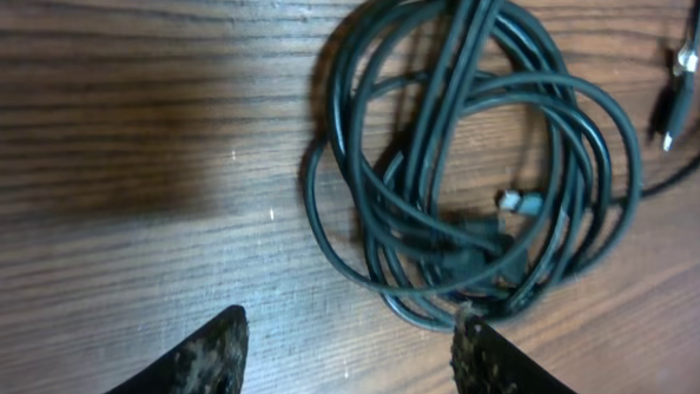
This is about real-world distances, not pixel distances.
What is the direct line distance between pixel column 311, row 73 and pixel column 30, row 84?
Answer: Approximately 6.9 cm.
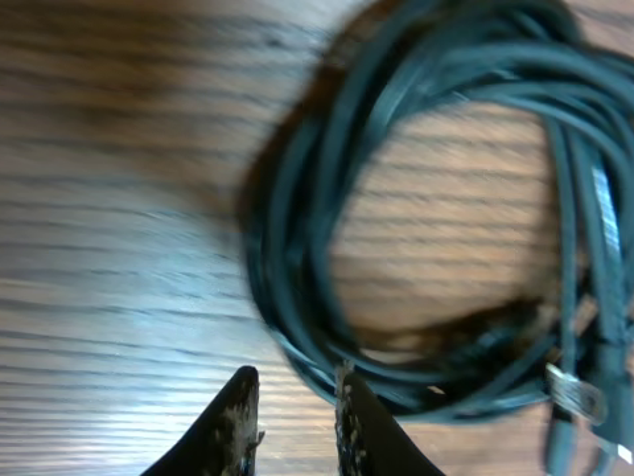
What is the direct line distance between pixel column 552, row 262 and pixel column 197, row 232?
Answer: Approximately 11.1 cm.
